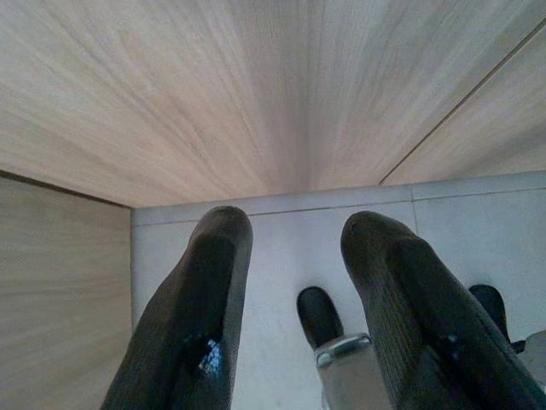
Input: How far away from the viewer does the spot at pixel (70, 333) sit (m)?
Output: 0.51 m
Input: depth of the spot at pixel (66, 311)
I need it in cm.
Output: 51 cm
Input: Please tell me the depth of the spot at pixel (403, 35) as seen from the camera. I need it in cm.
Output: 19 cm
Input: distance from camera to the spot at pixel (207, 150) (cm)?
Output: 36 cm
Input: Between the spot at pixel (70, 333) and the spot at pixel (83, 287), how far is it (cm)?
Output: 7 cm
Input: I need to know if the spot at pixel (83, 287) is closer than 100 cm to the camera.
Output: Yep
